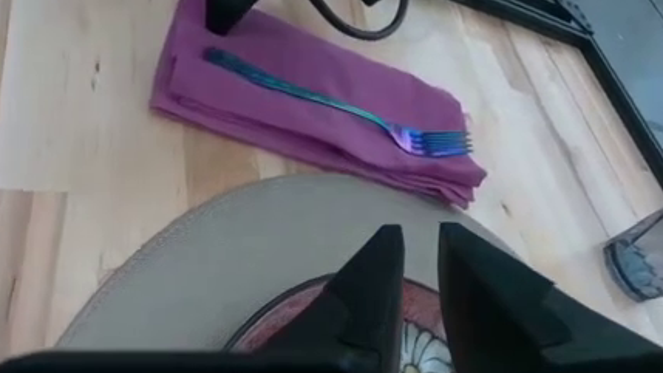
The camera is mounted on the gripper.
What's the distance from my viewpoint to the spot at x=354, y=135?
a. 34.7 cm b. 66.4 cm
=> a.
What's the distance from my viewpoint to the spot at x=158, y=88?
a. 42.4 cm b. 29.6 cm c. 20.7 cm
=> b.
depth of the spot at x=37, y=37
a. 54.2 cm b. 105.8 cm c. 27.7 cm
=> c.
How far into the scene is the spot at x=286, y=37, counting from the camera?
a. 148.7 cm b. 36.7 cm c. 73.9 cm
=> b.
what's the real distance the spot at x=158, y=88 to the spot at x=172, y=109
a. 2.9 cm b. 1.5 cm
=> b.
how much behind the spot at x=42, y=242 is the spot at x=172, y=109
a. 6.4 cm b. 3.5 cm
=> a.
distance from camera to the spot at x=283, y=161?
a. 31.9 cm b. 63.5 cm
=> a.
